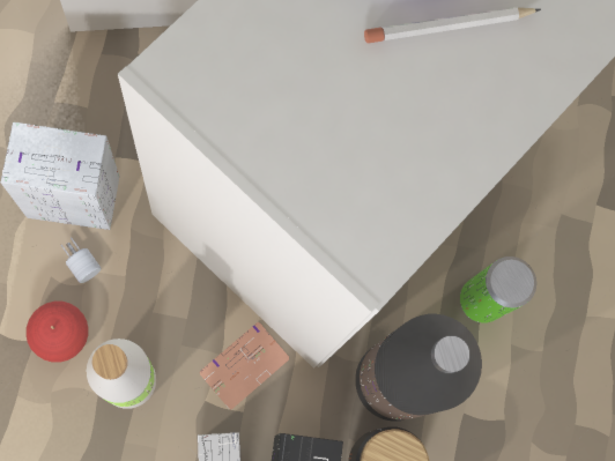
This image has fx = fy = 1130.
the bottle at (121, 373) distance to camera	1012 mm
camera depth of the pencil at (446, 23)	829 mm
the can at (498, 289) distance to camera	1146 mm
